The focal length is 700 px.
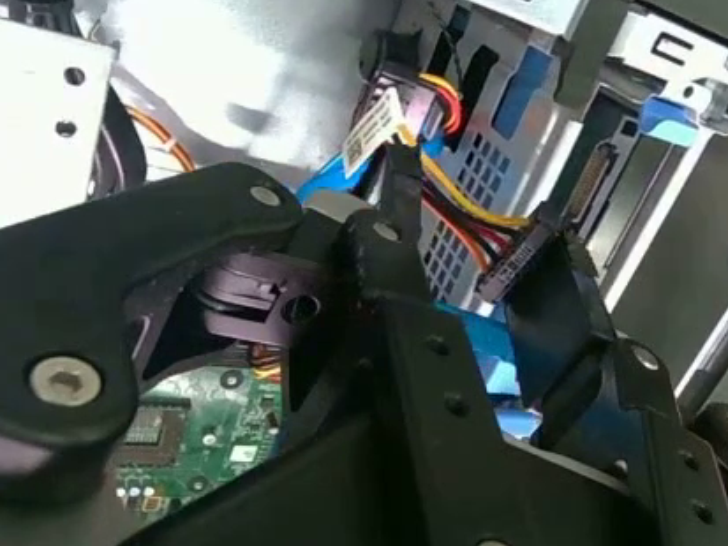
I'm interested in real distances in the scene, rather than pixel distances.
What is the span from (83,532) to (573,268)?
0.100 metres

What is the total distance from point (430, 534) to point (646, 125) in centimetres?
14.7

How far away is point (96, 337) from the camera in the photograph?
0.238 ft

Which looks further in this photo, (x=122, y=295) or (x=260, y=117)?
(x=260, y=117)

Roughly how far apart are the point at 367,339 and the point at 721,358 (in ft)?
0.590

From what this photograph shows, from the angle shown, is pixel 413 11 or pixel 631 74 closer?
pixel 631 74

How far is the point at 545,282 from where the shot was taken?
14.2cm

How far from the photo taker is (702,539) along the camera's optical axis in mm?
79

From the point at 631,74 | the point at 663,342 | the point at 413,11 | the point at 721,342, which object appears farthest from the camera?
the point at 413,11

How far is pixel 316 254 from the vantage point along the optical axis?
11.3 cm

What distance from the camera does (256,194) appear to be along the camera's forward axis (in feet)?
0.356

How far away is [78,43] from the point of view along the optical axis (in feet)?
0.419

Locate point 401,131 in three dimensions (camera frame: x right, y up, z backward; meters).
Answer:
(0.010, 0.037, -0.180)

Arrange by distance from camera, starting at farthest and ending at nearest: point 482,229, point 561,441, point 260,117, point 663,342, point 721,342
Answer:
point 260,117, point 663,342, point 721,342, point 482,229, point 561,441

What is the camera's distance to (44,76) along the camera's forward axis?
0.423 feet

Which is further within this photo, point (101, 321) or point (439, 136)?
point (439, 136)

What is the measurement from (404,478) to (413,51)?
230 mm

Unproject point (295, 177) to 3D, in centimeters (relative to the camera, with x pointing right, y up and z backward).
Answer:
(-3.2, 4.5, -33.3)

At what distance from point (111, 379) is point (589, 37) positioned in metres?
0.125

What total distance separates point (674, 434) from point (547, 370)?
35mm

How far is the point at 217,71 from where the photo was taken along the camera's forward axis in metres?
0.297

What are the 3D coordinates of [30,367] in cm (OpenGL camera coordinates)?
(-3.0, -0.9, -6.7)

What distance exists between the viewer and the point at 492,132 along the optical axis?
0.728ft
